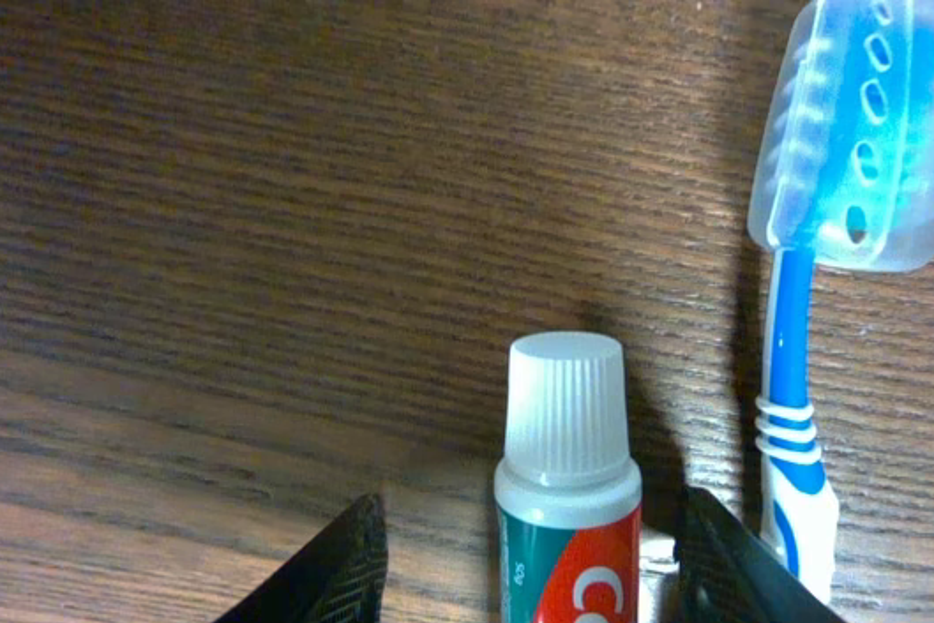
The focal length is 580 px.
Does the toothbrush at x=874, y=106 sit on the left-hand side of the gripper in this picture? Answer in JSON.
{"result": false}
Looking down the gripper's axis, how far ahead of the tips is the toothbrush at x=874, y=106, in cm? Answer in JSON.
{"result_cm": 0.5}
